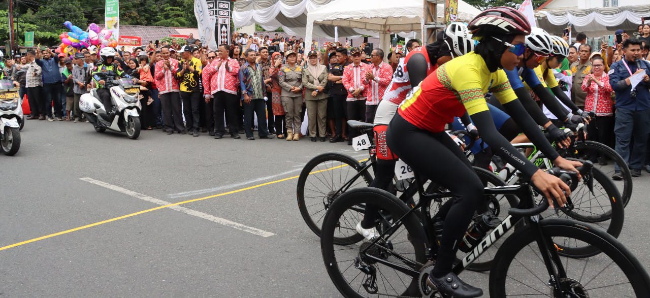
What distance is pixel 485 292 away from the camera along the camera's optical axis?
4000 mm

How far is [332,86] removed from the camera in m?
12.1

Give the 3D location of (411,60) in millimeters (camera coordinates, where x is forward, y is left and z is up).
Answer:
(4398, -678, 700)

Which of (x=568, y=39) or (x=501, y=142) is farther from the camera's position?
(x=568, y=39)

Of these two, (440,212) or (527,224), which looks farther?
(440,212)

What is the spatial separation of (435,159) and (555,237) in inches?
30.6

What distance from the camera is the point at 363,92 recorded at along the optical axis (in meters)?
11.5

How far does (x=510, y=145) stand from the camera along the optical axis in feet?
9.53

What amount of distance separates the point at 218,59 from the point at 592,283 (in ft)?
33.3

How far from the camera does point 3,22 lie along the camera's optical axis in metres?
47.1

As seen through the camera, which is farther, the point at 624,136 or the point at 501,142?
the point at 624,136

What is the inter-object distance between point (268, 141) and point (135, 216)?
608cm

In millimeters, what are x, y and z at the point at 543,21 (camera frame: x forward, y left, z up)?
(25078, -9792, 5723)

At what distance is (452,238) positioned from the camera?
10.4ft

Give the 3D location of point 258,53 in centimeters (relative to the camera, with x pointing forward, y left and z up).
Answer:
(1342, 159, 231)

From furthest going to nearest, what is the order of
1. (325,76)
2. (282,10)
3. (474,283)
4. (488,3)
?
(488,3) > (282,10) > (325,76) > (474,283)

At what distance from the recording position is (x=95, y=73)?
1321 cm

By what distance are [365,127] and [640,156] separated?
18.1 ft

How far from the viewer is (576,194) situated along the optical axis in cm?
529

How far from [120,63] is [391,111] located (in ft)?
35.5

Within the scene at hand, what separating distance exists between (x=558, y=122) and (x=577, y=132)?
6.62 ft

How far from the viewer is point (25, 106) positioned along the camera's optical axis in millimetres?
18594

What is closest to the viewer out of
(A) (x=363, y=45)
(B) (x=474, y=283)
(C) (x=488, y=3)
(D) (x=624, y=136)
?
(B) (x=474, y=283)
